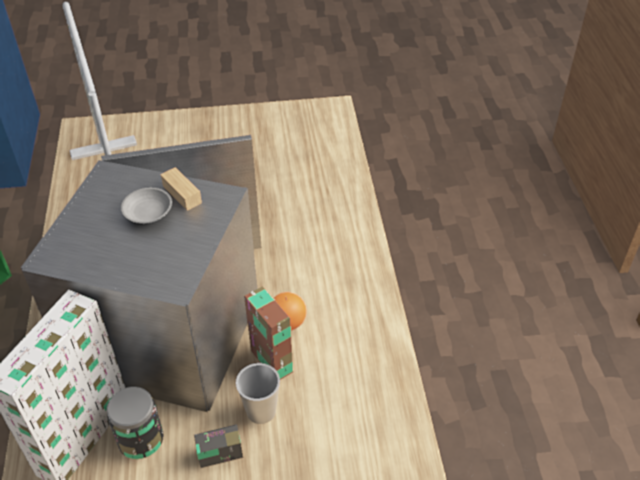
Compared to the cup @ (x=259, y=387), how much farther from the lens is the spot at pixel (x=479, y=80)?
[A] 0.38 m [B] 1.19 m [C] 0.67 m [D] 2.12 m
[D]
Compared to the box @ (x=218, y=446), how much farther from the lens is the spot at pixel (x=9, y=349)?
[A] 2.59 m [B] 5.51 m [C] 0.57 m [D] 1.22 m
[D]
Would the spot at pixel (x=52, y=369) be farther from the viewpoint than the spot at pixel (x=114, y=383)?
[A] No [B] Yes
[A]
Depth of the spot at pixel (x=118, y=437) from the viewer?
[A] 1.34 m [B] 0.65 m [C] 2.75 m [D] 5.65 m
[A]
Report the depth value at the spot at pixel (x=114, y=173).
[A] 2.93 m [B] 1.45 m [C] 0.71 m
[B]
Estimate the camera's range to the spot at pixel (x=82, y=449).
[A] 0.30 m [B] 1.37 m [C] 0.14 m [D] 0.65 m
[B]
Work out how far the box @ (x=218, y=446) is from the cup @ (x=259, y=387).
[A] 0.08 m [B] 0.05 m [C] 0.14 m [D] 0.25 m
[C]
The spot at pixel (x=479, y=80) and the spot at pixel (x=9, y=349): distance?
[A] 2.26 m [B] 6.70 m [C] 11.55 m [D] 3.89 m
[A]
